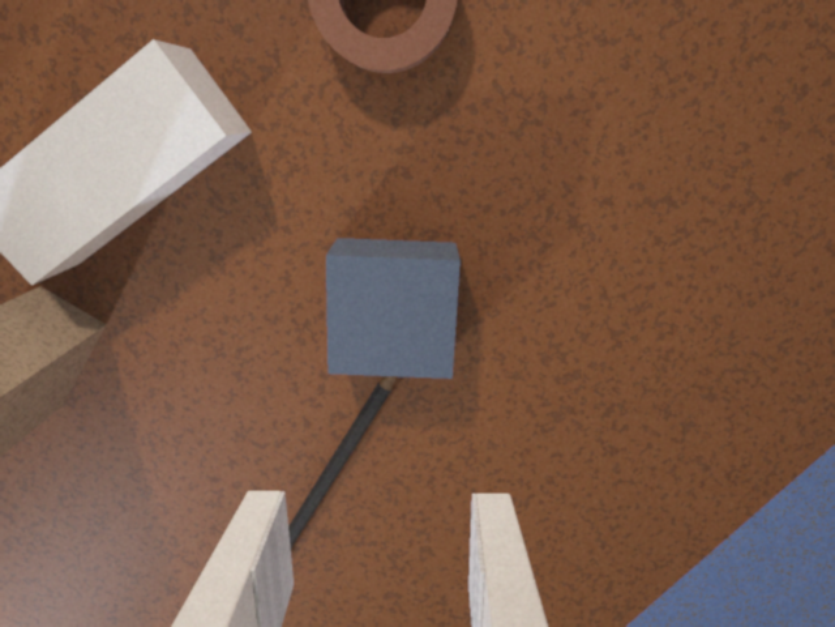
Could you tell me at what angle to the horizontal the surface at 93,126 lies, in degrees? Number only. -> 0
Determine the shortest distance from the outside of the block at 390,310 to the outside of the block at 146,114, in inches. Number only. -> 2.2
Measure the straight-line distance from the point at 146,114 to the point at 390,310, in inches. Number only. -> 4.4
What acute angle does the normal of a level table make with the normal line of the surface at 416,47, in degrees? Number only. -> 0
